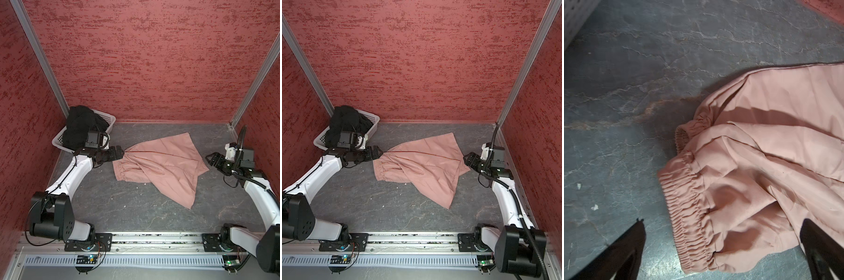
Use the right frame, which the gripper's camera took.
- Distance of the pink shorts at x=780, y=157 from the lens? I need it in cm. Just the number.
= 23
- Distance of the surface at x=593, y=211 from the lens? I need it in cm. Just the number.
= 20
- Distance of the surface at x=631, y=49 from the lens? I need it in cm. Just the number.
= 23
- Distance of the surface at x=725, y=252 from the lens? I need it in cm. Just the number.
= 18
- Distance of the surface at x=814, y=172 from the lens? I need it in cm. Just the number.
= 26
